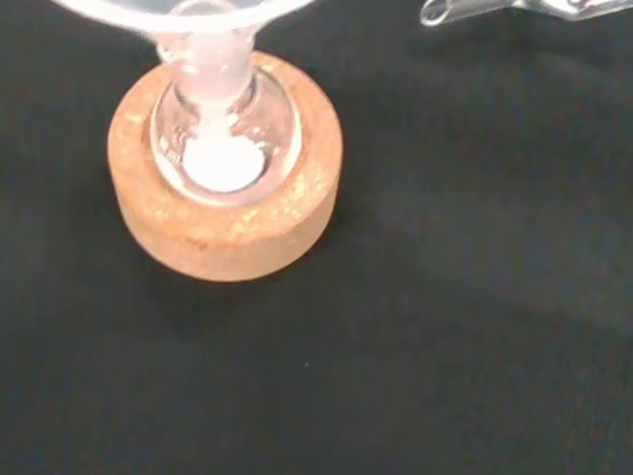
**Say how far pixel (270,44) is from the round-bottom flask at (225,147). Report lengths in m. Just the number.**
0.083

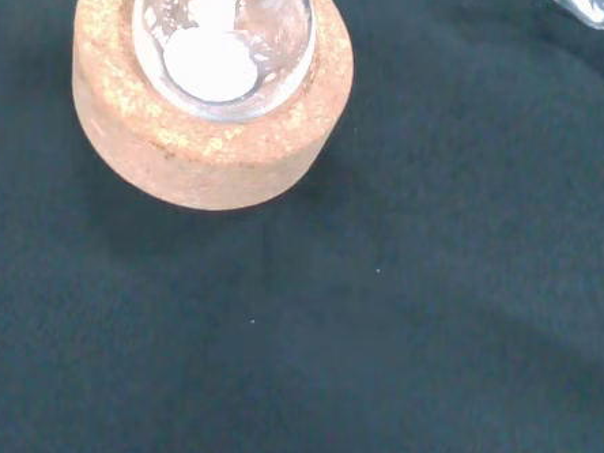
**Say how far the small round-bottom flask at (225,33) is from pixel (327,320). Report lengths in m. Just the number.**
0.085

